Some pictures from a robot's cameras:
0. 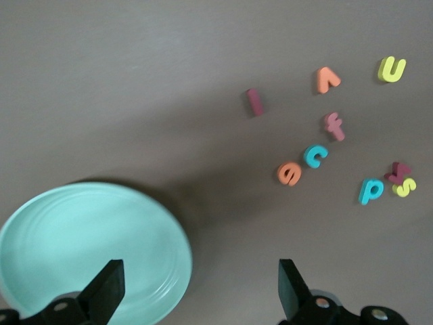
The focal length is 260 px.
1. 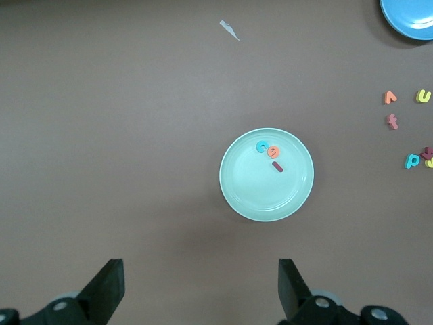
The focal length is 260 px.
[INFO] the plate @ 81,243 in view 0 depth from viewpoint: 28.7 cm
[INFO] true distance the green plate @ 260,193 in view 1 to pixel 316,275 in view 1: 23.3 cm
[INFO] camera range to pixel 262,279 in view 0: 34.2 cm
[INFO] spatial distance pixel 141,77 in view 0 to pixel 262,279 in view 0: 28.4 cm
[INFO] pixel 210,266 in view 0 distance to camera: 32.6 cm
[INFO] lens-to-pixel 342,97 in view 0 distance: 28.3 cm
